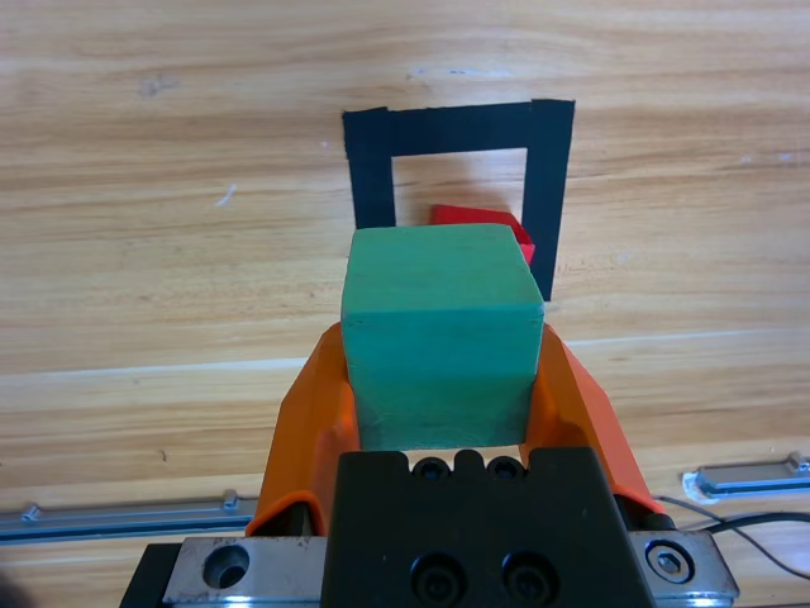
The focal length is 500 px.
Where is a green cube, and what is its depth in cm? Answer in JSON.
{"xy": [442, 329], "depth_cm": 10.3}
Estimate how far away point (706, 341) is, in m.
0.29
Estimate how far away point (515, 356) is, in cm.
10.7
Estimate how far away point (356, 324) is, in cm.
10.3
